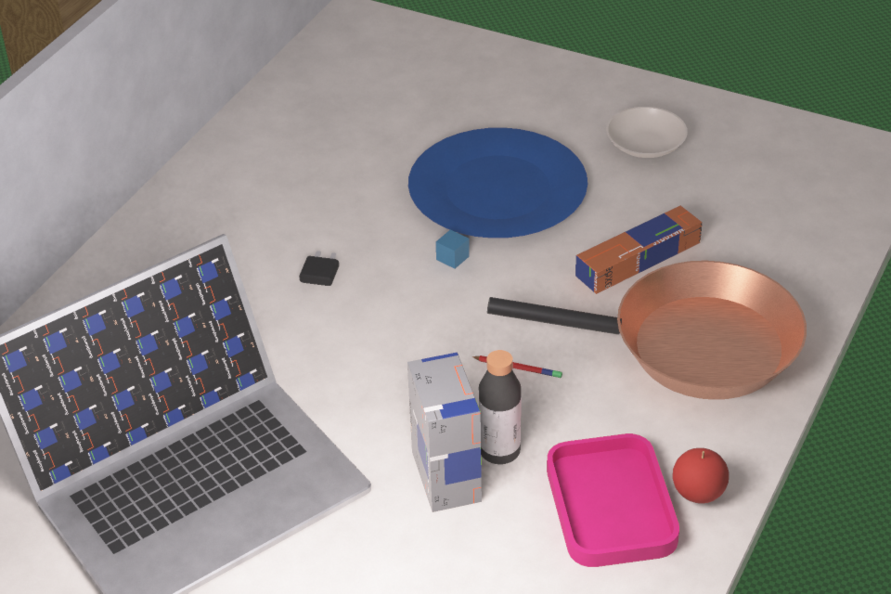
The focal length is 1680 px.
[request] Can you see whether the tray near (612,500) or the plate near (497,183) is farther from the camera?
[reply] The plate.
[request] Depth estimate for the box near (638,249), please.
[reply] 2.27 m.
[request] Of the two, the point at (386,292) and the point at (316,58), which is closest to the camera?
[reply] The point at (386,292).
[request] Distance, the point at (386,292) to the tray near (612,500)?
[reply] 0.47 m.
